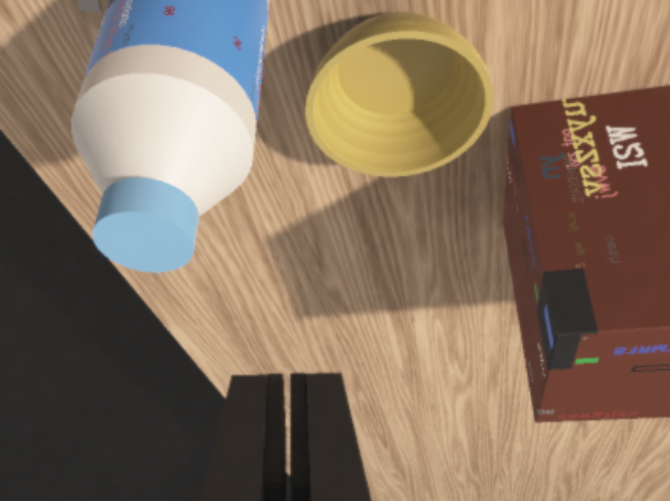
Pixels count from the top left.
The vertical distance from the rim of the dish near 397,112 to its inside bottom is 3 cm.
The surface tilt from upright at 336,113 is 26°.
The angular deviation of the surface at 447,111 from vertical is 27°.
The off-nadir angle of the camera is 53°.
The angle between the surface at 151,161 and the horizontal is 57°.
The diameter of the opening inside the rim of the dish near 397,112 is 7 cm.
